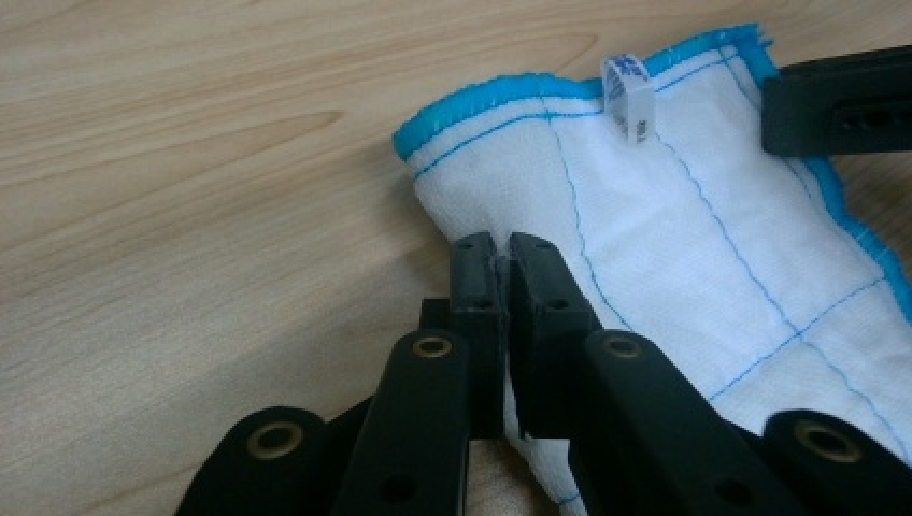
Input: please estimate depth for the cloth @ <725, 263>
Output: 5 inches
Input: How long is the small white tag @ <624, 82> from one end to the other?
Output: 1 inch
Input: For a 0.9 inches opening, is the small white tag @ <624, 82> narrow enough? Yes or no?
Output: yes
